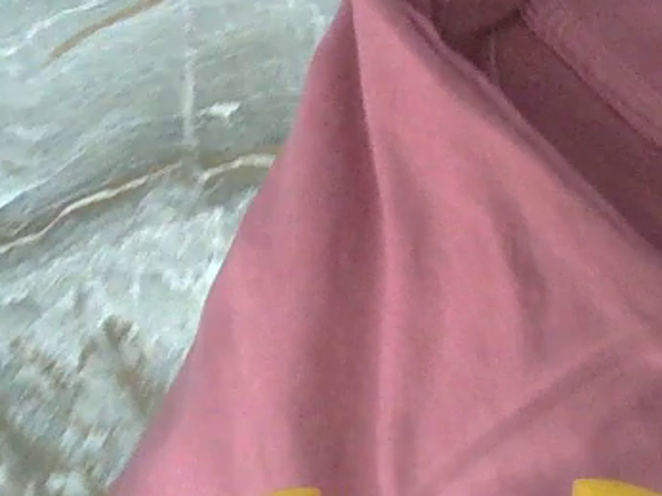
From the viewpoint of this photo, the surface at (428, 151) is 132mm away.
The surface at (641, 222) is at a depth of 131mm.
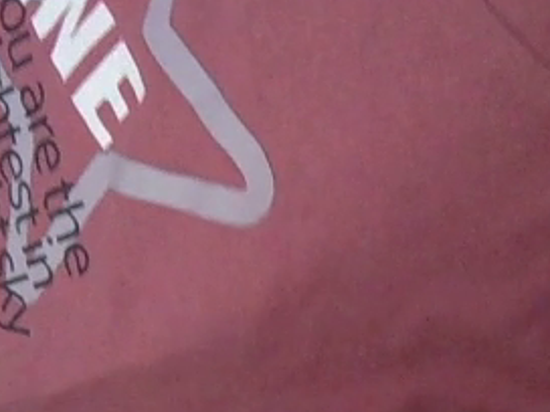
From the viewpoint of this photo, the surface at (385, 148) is 224mm away.
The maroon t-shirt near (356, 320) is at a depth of 230mm.
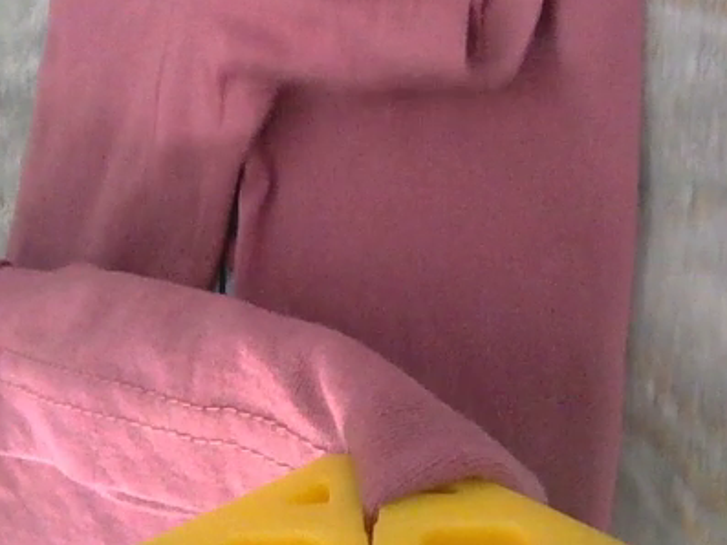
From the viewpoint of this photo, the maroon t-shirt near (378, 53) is 167mm away.
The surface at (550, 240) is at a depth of 160mm.
